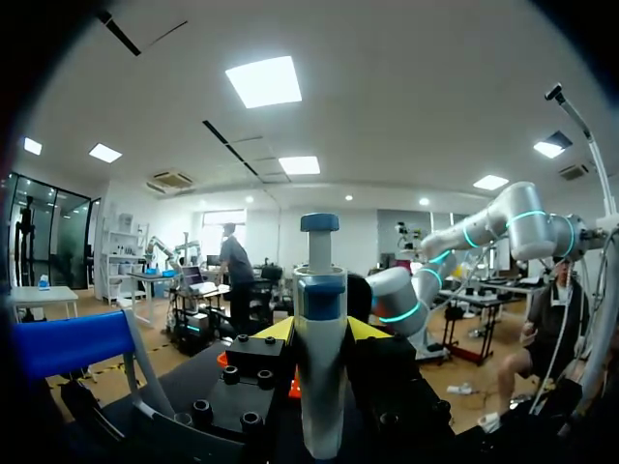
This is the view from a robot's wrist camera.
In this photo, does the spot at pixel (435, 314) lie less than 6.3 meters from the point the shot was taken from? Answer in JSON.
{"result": true}
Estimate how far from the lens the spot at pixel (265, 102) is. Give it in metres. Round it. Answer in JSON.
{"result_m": 1.6}
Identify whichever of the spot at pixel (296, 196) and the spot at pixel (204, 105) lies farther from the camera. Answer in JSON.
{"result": "spot at pixel (296, 196)"}
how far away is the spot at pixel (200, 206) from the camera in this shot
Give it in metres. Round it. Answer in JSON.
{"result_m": 5.1}
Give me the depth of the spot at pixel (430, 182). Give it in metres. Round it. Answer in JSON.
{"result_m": 3.5}
